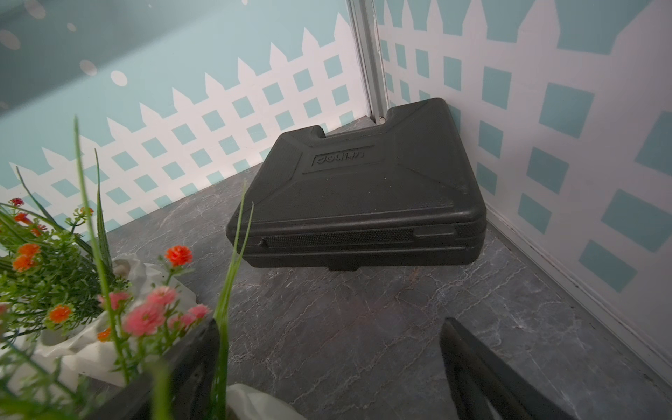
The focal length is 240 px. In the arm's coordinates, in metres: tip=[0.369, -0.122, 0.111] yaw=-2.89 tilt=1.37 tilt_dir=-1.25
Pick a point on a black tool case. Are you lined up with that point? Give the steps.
Black tool case: at (363, 196)
Where the gripper would land if lowered straight down: (378, 406)
Gap right in the image ≈ 0.018 m (measured in the arm's xy plane; from this camera angle, the point appears left of the landing spot)
Gap up in the image ≈ 0.119 m
Image right, in the arm's axes = (cos(yaw), sin(yaw)) = (cos(-2.89), sin(-2.89)) = (-0.969, -0.249)
Image up, in the arm's axes = (-sin(yaw), cos(yaw)) = (0.249, -0.969)
Move = gap right · image right + gap up · image up = 0.018 · (-0.969, -0.249) + 0.119 · (0.249, -0.969) = (0.012, -0.120) m
Target = tip + move = (0.369, -0.122) + (0.012, -0.120) = (0.381, -0.242) m
Distance to move = √(0.012² + (-0.120)²) = 0.121 m
Lined up (within 0.02 m)? 0.121 ≥ 0.02, so no
